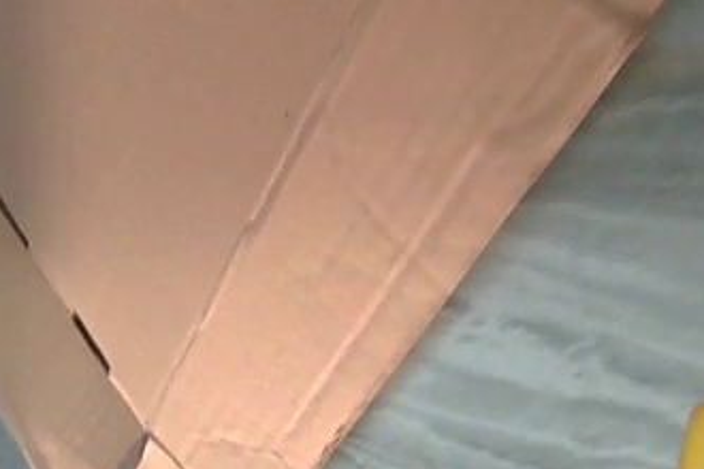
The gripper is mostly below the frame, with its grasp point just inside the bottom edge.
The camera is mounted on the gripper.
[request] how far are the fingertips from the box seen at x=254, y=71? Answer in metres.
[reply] Distance is 0.082 metres.
